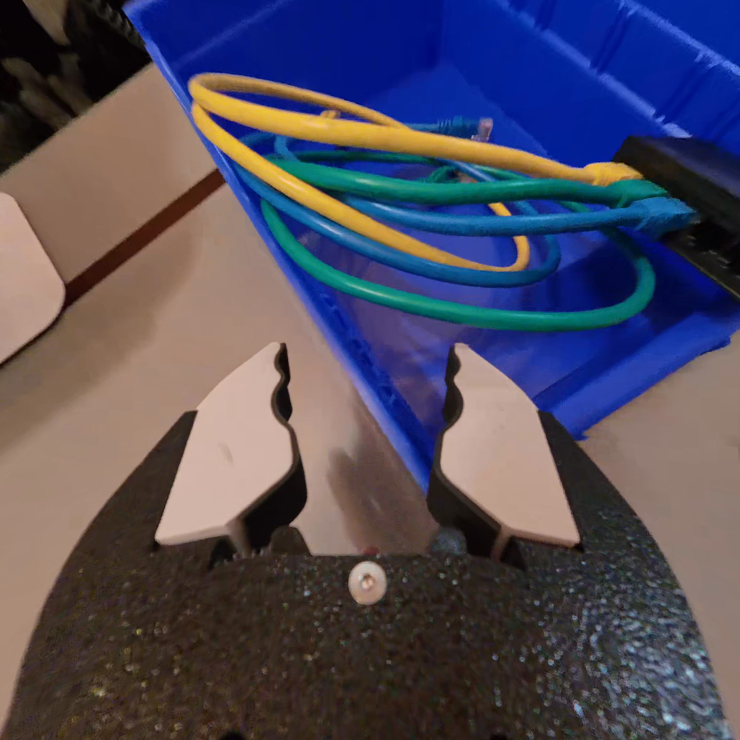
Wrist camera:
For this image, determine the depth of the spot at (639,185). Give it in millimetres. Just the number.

122

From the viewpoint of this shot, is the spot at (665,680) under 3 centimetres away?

no

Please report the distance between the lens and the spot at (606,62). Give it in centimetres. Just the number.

16.7

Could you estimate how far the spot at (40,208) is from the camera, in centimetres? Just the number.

27.6

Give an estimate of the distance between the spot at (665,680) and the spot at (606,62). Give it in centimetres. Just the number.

25.8

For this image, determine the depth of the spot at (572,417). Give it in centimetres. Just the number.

13.5

